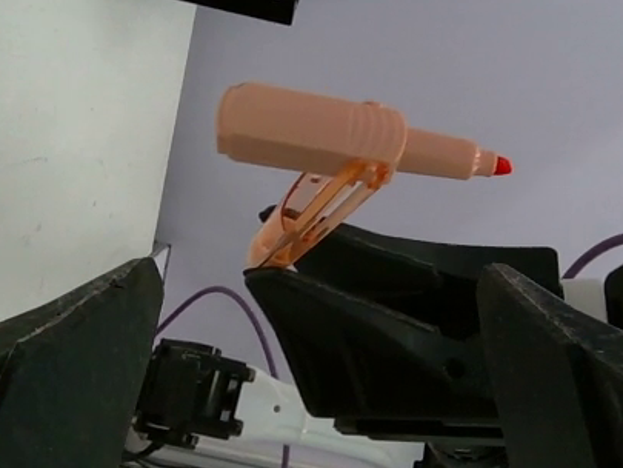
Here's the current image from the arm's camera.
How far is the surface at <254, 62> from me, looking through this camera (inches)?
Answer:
Its depth is about 30.1 inches.
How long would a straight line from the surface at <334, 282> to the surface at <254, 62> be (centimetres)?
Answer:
Looks like 57.7 centimetres.
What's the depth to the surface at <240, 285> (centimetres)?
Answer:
Close to 84.0 centimetres.
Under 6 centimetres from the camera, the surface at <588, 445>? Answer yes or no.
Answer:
no
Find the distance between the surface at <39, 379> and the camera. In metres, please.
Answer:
The surface at <39, 379> sits about 0.094 metres away.
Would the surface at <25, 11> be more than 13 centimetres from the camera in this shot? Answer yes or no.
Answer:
yes
